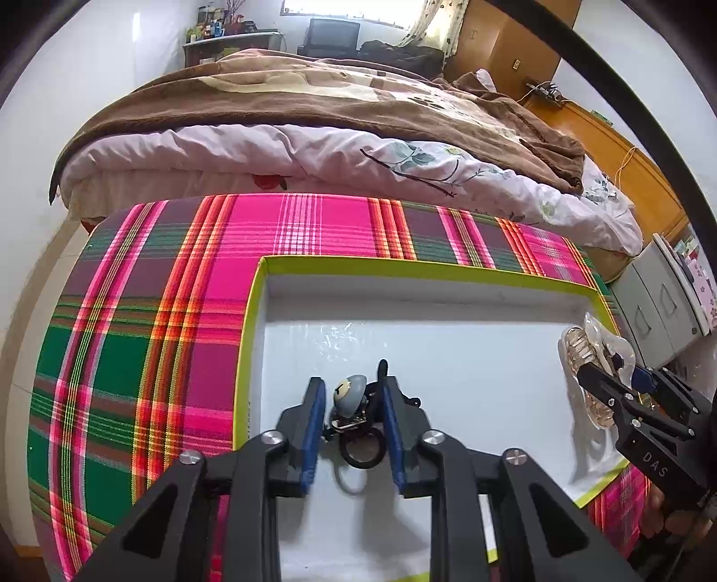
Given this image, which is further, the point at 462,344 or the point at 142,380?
the point at 462,344

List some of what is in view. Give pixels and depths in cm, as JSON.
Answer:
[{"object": "brown blanket", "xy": [313, 103], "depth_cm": 48.8}]

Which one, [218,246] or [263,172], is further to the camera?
[263,172]

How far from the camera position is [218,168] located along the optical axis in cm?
38.7

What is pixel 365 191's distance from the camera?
45.2cm

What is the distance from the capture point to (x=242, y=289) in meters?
0.156

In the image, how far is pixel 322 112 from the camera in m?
0.441

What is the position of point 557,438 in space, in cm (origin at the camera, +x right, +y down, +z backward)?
(13.6, 8.5, -13.4)

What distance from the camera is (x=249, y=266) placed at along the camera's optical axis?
166mm

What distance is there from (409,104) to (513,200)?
0.429m

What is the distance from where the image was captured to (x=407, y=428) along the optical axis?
79 mm

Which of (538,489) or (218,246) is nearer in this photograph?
(538,489)

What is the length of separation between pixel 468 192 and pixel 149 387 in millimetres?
550

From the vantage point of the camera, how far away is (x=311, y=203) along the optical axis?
0.690 ft

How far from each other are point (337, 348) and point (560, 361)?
0.564 ft

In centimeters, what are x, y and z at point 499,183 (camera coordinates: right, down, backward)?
(29.2, -26.2, -45.9)

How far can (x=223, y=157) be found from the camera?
1.225ft

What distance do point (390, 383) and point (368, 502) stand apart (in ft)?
0.194
